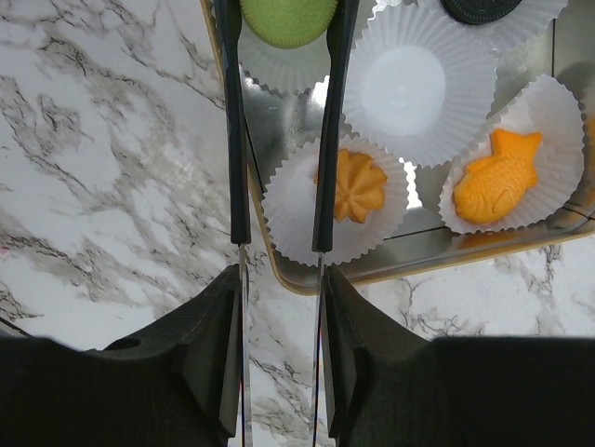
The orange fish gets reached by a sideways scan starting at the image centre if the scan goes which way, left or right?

right

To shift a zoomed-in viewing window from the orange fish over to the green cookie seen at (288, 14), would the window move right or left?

left

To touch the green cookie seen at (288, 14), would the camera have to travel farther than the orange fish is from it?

no

